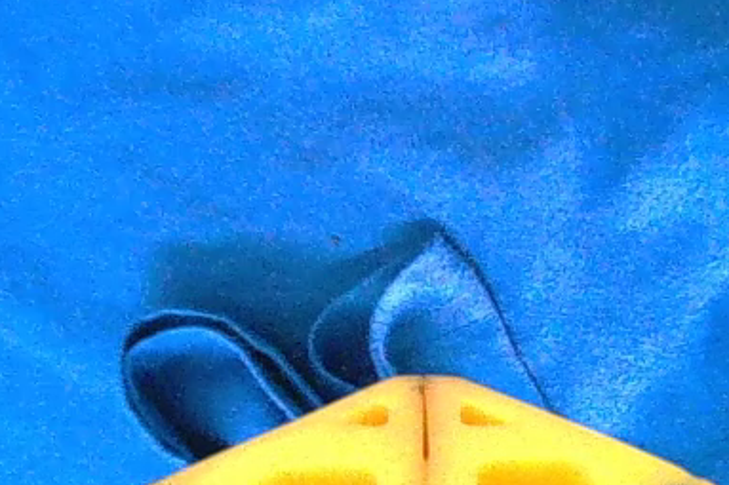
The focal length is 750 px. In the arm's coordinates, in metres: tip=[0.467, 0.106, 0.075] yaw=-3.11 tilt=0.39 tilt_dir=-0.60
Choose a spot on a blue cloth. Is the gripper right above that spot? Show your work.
Blue cloth: at (294, 38)
Where the gripper would land: (510, 252)
Offset right in the picture ≈ -0.045 m
Offset up in the picture ≈ 0.040 m
Picture right, in the arm's axes = (cos(yaw), sin(yaw)) = (cos(-3.11), sin(-3.11)) = (-1.000, -0.032)
Picture up, in the arm's axes = (-sin(yaw), cos(yaw)) = (0.032, -1.000)
Move = offset right * picture right + offset up * picture up = -0.045 * (-1.000, -0.032) + 0.040 * (0.032, -1.000) = (0.046, -0.039) m
Goal = tip + move = (0.467, 0.106) + (0.046, -0.039) = (0.513, 0.067) m
Distance to move = sqrt(0.046^2 + (-0.039)^2) = 0.060 m
Lined up (within 0.02 m)? 0.060 >= 0.02, so no
